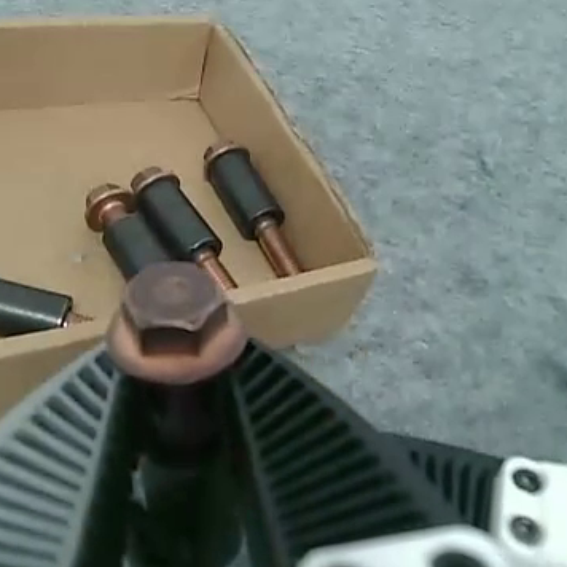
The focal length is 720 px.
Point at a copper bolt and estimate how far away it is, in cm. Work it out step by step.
Position in the image: (177, 335)
Edge pixels: (127, 285), (216, 374)
Size in pixels = √((216 − 127)² + (374 − 285)²) = 126 px
Real size ≈ 1.9 cm
Depth = focal length × real size ÷ size in pixels = 720 × 1.9 ÷ 126 = 10.9 cm
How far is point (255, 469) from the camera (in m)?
0.091
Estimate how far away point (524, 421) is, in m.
0.251
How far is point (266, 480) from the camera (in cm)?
8.9
